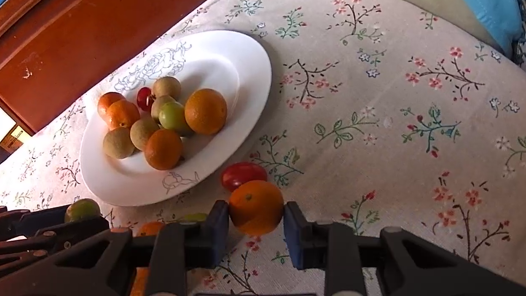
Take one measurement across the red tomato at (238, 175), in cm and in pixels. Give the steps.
Actual span ≈ 2.9 cm
Edges: (221, 181), (263, 168)
Span in pixels = √((263 - 221)² + (181 - 168)²) = 44 px
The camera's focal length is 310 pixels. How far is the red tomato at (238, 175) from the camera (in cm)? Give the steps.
Distance = focal length × actual span / span in pixels = 310 × 2.9 / 44 = 20.4 cm
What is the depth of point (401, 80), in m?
0.210
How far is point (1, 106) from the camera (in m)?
0.337
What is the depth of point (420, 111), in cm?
18.9
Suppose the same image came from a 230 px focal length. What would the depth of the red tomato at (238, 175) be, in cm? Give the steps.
Distance = focal length × actual span / span in pixels = 230 × 2.9 / 44 = 15.2 cm
